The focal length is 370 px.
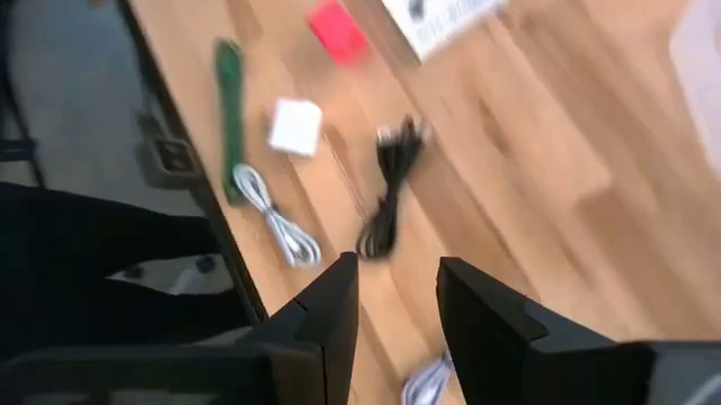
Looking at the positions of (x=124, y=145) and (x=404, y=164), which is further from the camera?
(x=124, y=145)

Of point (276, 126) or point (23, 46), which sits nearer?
point (276, 126)

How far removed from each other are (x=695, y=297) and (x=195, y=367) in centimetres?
31.7

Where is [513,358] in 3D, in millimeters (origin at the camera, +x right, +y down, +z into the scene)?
(25, 26, 62)

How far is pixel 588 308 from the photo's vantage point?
262mm

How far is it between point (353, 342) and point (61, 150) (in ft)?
6.660

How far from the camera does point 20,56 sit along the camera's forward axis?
1.722 metres

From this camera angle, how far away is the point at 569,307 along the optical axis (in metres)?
0.267

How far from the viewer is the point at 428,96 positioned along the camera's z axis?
309 mm

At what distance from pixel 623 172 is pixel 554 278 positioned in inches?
3.54

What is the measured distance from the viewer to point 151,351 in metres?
0.036

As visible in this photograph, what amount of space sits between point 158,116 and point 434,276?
1.089 feet

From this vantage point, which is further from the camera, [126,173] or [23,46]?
[23,46]

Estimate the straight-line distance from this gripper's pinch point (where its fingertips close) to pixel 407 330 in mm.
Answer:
217

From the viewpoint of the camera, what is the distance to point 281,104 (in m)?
0.324

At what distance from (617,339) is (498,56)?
0.228 metres

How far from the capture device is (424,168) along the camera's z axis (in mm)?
308

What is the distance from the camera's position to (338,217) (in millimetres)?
332

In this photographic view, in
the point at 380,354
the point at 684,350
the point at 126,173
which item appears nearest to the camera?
the point at 684,350

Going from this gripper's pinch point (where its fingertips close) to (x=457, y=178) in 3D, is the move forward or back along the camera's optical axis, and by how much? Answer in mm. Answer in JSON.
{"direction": "forward", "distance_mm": 189}

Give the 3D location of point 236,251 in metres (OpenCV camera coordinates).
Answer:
(-0.131, 0.048, 0.369)

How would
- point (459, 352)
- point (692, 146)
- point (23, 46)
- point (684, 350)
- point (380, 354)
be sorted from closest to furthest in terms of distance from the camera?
point (684, 350)
point (459, 352)
point (692, 146)
point (380, 354)
point (23, 46)

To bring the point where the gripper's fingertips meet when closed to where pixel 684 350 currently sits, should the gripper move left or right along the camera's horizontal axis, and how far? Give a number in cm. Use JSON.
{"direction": "right", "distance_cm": 2.0}

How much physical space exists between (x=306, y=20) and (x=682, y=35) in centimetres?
29.9

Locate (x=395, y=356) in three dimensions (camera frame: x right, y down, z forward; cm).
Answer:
(2.5, 12.9, 30.9)

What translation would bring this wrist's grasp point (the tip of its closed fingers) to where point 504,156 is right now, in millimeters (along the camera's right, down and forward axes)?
(98, -55, 178)

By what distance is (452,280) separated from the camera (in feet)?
0.290
